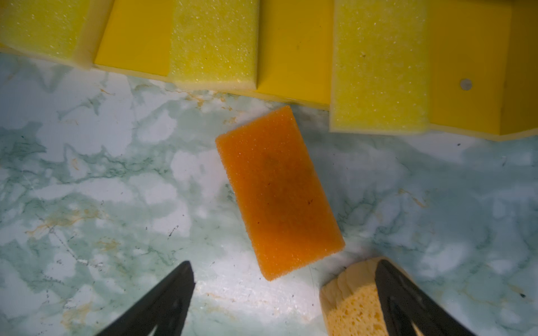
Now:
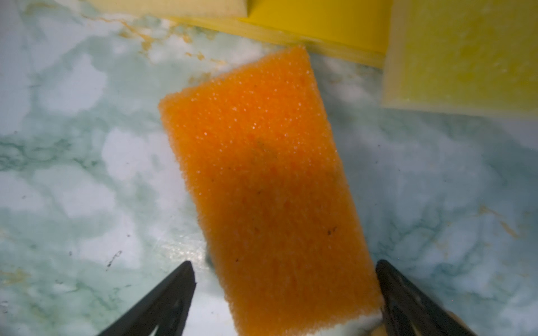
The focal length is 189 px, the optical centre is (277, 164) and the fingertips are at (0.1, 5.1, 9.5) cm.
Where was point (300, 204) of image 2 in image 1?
[292, 188]
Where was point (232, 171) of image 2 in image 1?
[254, 172]
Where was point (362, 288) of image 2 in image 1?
[332, 236]
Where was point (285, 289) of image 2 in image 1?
[286, 239]
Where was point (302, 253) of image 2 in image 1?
[295, 216]
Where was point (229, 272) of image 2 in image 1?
[253, 230]
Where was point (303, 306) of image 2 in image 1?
[298, 249]
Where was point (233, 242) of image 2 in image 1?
[256, 212]
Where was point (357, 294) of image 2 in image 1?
[329, 240]
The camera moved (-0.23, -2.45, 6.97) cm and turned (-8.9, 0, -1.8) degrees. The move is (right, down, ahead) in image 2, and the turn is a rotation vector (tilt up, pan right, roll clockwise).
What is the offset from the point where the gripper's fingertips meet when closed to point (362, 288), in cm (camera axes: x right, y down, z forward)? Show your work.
Same point in image 1: (332, 236)
Lens distortion: small
Without the rotation = (332, 236) rotated by (8.9, 0, 1.8) degrees = (328, 206)
Shift in y = 206 - 288 = -82 px
Pixels from centre = 206 - 164 = 42 px
Depth = (focal length * move down - pixels from centre * move ahead) / shift = (189 * (-2.45) - 42 * 6.97) / (-82) = (-463.05 - 292.74) / (-82) = -755.79 / (-82) = 9.2 cm
Right of the camera ≈ 4.1 cm
Down from the camera ≈ 5.7 cm
From the fingertips = (right, down, depth) - fingertips = (4.1, 5.7, 9.2) - (0.1, 5.1, 9.5) = (4.0, 0.6, -0.3) cm
Would the fingertips close on that exact spot? maybe
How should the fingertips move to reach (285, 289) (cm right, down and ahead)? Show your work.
Same point in image 1: (286, 239)
Lens distortion: small
Without the rotation = (286, 239) rotated by (8.9, 0, 1.8) degrees = (284, 207)
Shift in y = 207 - 289 = -82 px
Pixels from centre = 207 - 164 = 43 px
Depth = (focal length * move down - pixels from centre * move ahead) / shift = (189 * (-2.45) - 43 * 6.97) / (-82) = (-463.05 - 299.71) / (-82) = -762.76 / (-82) = 9.3 cm
Right of the camera ≈ 0.3 cm
Down from the camera ≈ 5.8 cm
From the fingertips = (right, down, depth) - fingertips = (0.3, 5.8, 9.3) - (0.1, 5.1, 9.5) = (0.2, 0.7, -0.2) cm
Would the fingertips close on that exact spot? yes
